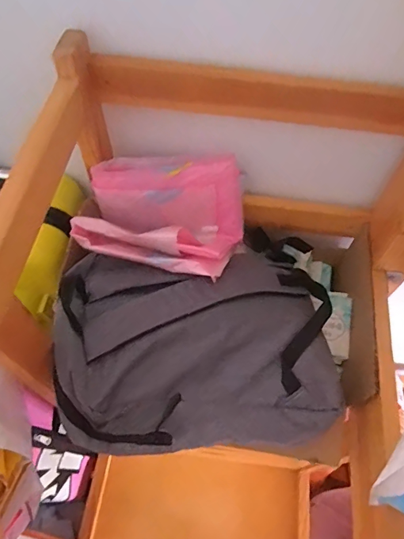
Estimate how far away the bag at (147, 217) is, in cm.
70.3
